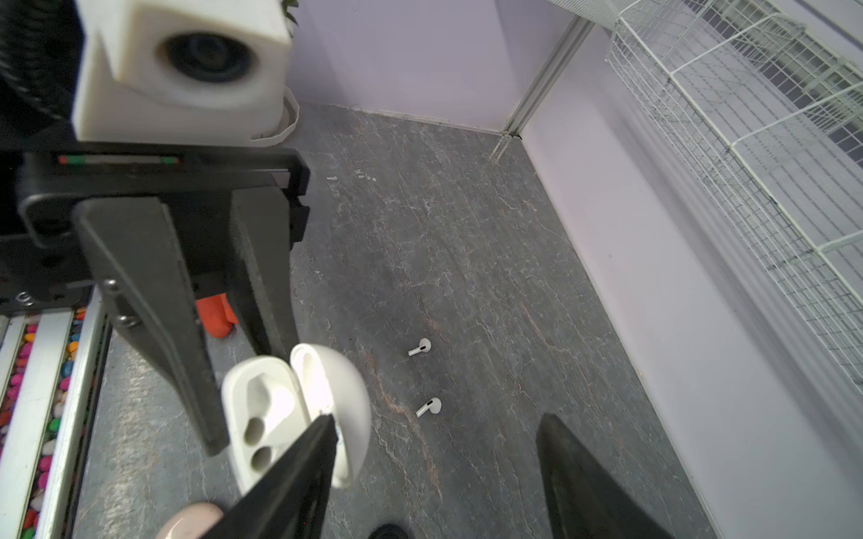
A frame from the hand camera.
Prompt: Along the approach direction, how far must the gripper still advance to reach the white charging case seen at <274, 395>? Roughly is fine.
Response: 1 cm

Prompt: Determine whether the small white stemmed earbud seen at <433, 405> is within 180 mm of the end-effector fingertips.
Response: No

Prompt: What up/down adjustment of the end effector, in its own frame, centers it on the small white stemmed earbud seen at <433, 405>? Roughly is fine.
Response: Down: 23 cm

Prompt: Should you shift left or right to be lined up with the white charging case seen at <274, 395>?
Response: Left

